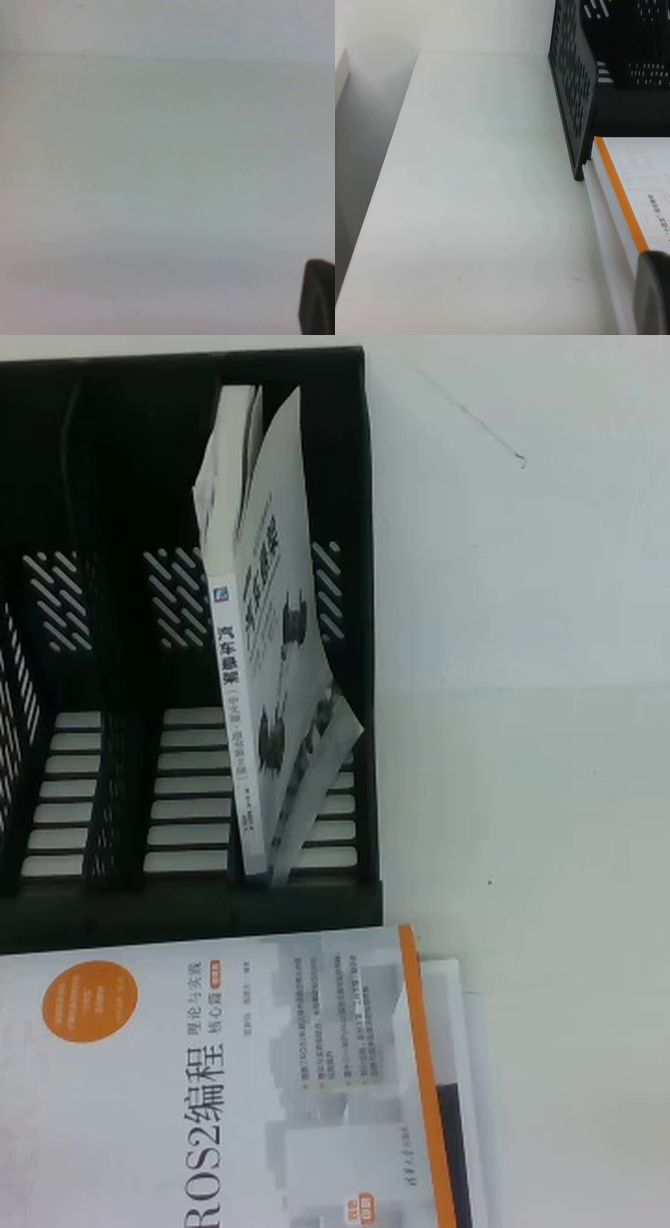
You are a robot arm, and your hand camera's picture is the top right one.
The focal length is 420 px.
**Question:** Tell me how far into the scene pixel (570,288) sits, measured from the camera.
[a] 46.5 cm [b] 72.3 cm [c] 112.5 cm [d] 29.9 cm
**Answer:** d

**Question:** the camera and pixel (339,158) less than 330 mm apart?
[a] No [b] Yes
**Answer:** a

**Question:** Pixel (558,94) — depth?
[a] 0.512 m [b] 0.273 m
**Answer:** a

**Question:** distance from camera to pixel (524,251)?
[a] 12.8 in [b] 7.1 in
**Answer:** a

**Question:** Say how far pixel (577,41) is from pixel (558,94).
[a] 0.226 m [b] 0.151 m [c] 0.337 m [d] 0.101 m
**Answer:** d

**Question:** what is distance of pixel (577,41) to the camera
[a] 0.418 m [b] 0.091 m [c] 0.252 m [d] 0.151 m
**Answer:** a

